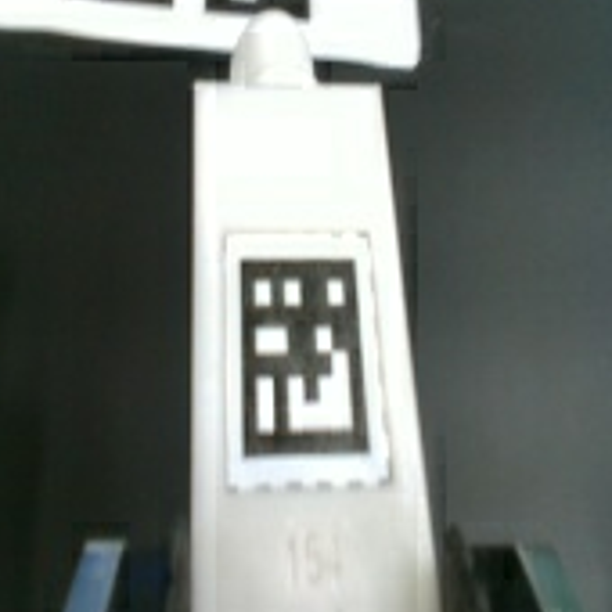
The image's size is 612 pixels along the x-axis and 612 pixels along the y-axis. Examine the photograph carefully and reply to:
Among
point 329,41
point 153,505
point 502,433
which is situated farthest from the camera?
point 329,41

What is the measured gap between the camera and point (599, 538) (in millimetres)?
217

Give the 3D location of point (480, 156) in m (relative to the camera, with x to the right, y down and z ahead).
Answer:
(0.076, -0.037, 0.253)

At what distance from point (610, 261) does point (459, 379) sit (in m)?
0.08

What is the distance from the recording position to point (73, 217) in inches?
8.54

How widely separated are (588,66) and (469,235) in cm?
8.6

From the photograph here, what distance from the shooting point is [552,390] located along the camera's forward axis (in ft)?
0.75

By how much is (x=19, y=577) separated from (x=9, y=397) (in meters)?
0.04

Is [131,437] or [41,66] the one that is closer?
[131,437]

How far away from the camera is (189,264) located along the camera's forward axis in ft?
0.72

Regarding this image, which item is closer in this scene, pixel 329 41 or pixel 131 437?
pixel 131 437

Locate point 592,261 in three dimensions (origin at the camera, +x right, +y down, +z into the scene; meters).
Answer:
(0.121, -0.011, 0.247)

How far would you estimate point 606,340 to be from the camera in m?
0.24

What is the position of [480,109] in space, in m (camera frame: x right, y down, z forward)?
(0.078, -0.050, 0.260)

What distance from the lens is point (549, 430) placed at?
22.5 cm

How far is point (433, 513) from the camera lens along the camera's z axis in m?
0.21

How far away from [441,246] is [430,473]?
5.6cm

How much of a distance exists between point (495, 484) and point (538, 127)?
10.0 centimetres

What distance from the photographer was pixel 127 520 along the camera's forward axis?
193mm

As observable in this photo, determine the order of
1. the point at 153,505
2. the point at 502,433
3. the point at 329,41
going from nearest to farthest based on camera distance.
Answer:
1. the point at 153,505
2. the point at 502,433
3. the point at 329,41

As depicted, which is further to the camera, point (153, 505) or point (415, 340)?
point (415, 340)

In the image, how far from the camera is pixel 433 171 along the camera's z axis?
0.25 meters
